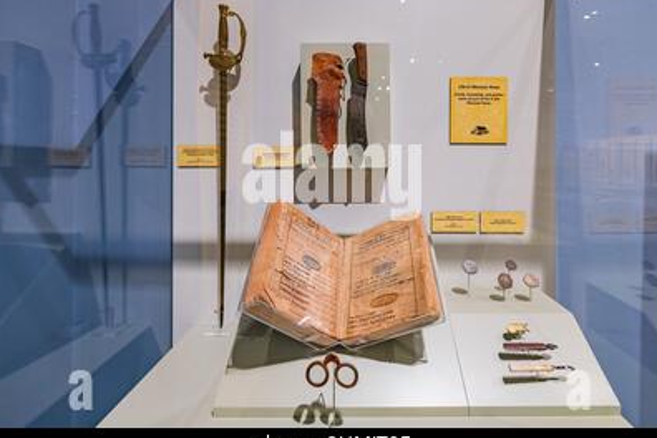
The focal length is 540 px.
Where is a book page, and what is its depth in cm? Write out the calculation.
Location: (299, 271)
Edges: (284, 204), (316, 329)
Span in pixels = √((316 - 284)² + (329 - 204)²) = 129 px
Actual span ≈ 31.2 cm
Depth = focal length · actual span / span in pixels = 540 · 31.2 / 129 = 130.6 cm
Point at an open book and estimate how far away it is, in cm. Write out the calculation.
Location: (340, 279)
Edges: (249, 272), (437, 287)
Span in pixels = √((437 - 249)² + (287 - 272)²) = 189 px
Actual span ≈ 44.7 cm
Depth = focal length · actual span / span in pixels = 540 · 44.7 / 189 = 127.7 cm
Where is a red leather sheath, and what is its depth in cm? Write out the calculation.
Location: (327, 97)
Edges: (327, 53), (327, 151)
Span in pixels = 151 - 53 = 98 px
Actual span ≈ 27.7 cm
Depth = focal length · actual span / span in pixels = 540 · 27.7 / 98 = 152.6 cm
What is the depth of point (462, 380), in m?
1.161
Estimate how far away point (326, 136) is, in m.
1.507
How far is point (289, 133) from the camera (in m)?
1.571
